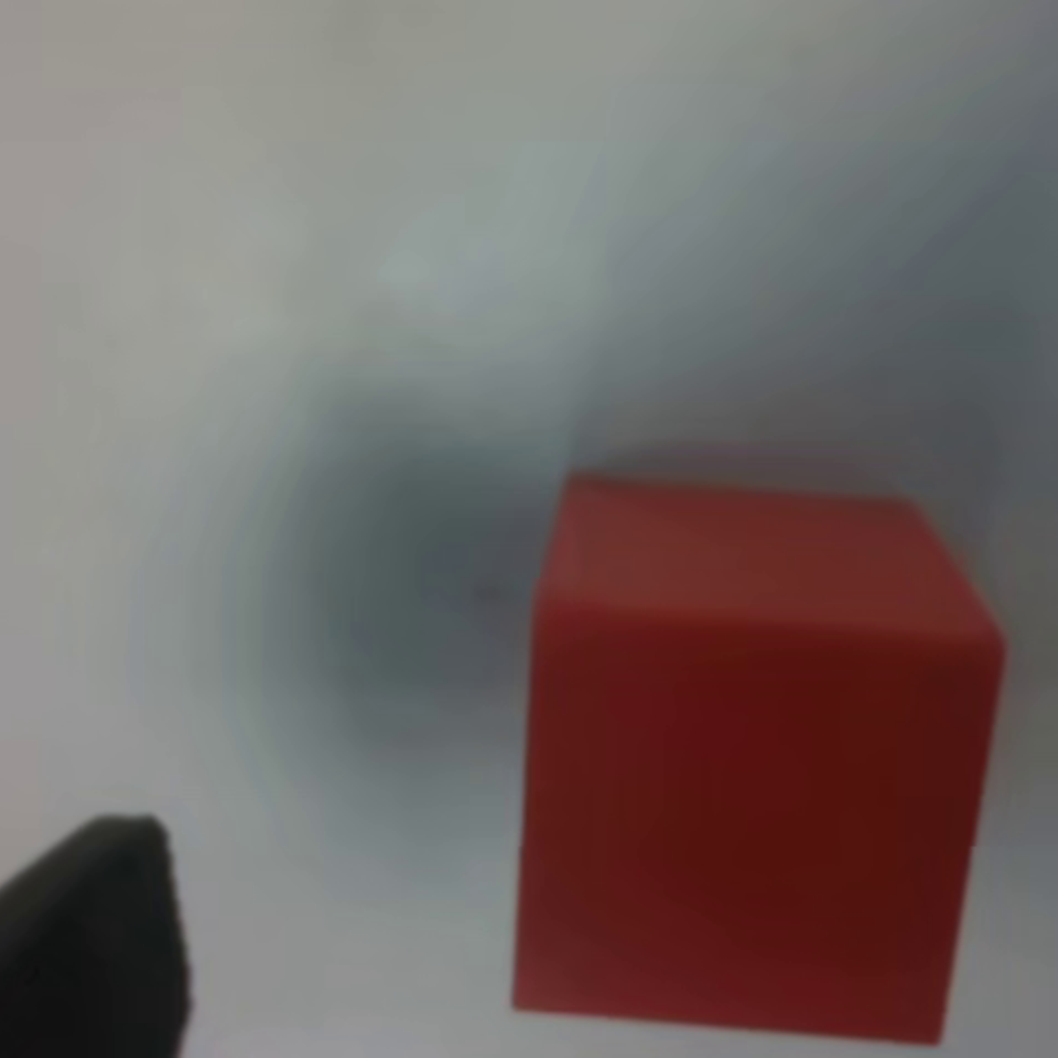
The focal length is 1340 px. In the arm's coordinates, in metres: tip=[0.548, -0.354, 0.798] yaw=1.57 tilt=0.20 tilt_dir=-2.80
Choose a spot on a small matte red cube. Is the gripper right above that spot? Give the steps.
Small matte red cube: pixel (748, 763)
Going straight down, the gripper lands at: (638, 864)
Gap right in the picture ~ 0.009 m
Gap up in the picture ~ 0.010 m
Picture right, in the arm's axes = (cos(yaw), sin(yaw)) = (cos(1.57), sin(1.57)) = (0.001, 1.000)
Picture up, in the arm's axes = (-sin(yaw), cos(yaw)) = (-1.000, 0.001)
Move = gap right * picture right + gap up * picture up = 0.009 * (0.001, 1.000) + 0.010 * (-1.000, 0.001) = (-0.010, 0.009) m
Goal = tip + move = (0.548, -0.354) + (-0.010, 0.009) = (0.538, -0.345) m
Length of the move = sqrt((-0.010)**2 + 0.009**2) = 0.013 m
Lined up (within 0.02 m)? 0.013 < 0.02, so yes
